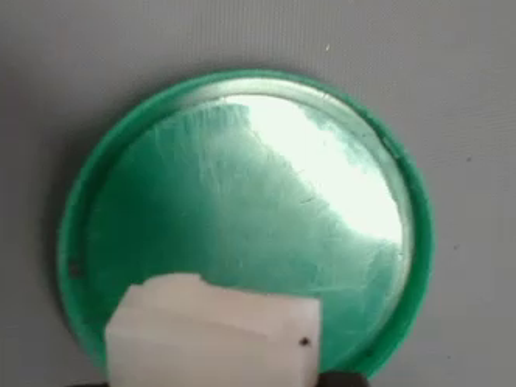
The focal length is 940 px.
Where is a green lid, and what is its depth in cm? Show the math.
Location: (255, 181)
Endpoints: (63, 213), (431, 226)
Size in the image = √((431 − 63)² + (226 − 213)²) = 368 px
Physical size ≈ 8.6 cm
Depth = focal length × physical size ÷ size in the image = 940 × 8.6 ÷ 368 = 22.0 cm
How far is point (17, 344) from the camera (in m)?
0.226
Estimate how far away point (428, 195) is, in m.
0.223
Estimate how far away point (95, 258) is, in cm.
21.9
